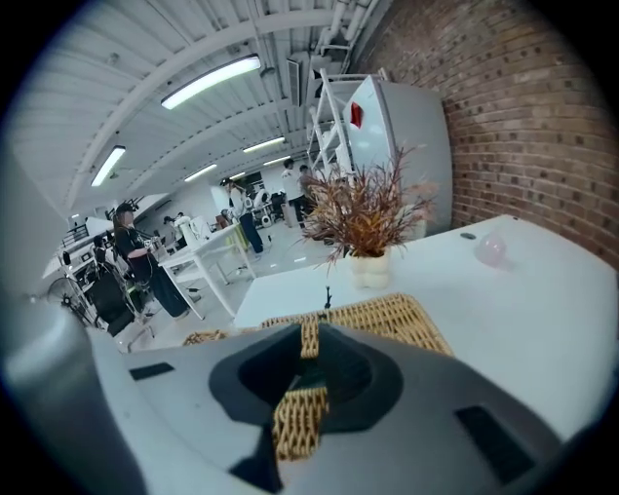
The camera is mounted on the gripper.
(1) In this picture, how far from the camera is the spot at column 183, row 169? I need it in m. Round it. Tell me briefly.
Solution: The z-distance from the camera to the spot at column 183, row 169 is 3.4m.
(2) Estimate depth: the spot at column 282, row 292. I need it in m. Round it. Tell me briefly.
Solution: Seen from the camera, the spot at column 282, row 292 lies at a depth of 0.4m.
(3) From where the camera sits, does the spot at column 195, row 210 lie nearer than the spot at column 315, row 128? Reply YES or NO.
Solution: NO
